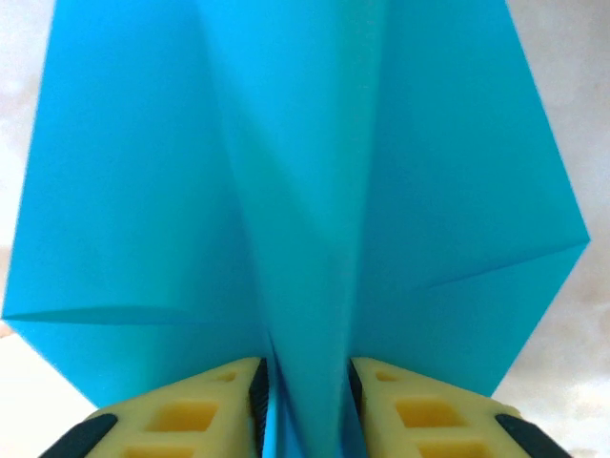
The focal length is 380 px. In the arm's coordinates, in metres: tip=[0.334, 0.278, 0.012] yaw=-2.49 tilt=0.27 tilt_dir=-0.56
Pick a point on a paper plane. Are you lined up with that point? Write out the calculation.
Paper plane: at (305, 191)
Spot straight below the gripper: (307, 374)
Gap right in the picture ≈ -0.001 m
Gap up in the picture ≈ 0.045 m
Picture right, in the arm's axes = (cos(yaw), sin(yaw)) = (cos(-2.49), sin(-2.49)) = (-0.795, -0.606)
Picture up, in the arm's axes = (-sin(yaw), cos(yaw)) = (0.606, -0.795)
Move = gap right * picture right + gap up * picture up = -0.001 * (-0.795, -0.606) + 0.045 * (0.606, -0.795) = (0.028, -0.035) m
Target = tip + move = (0.334, 0.278) + (0.028, -0.035) = (0.362, 0.243) m
Distance to move = sqrt(0.028^2 + (-0.035)^2) = 0.045 m
Lined up (within 0.02 m)? 0.045 >= 0.02, so no
